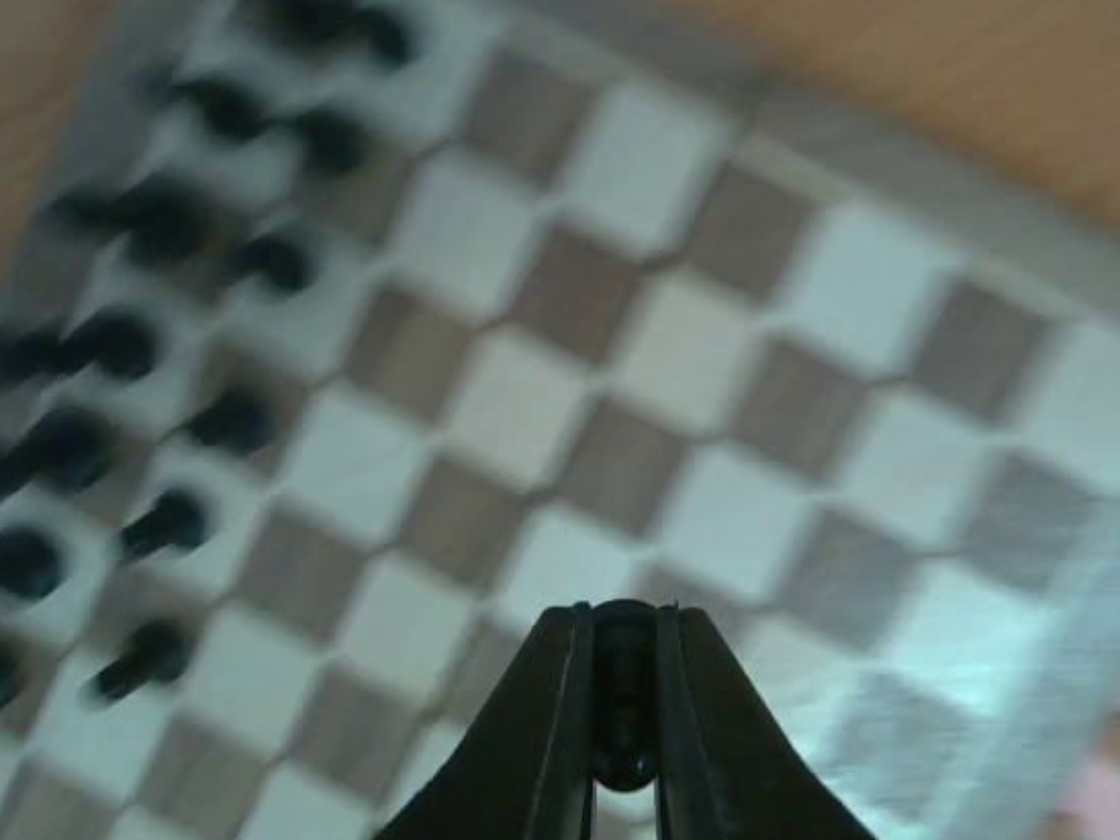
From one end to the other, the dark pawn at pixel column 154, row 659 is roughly 2.4 centimetres.
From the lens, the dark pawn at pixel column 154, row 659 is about 19.5 centimetres away.
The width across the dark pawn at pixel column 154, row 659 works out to 1.3 centimetres.
